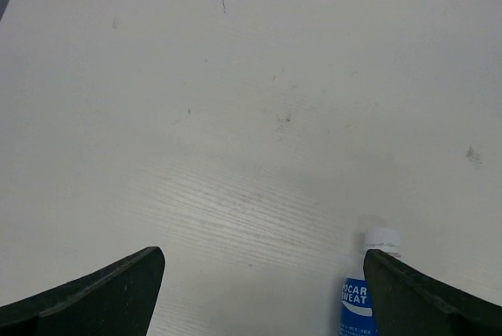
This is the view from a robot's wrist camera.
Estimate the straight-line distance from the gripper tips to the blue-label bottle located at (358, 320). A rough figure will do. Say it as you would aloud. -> Fifteen centimetres
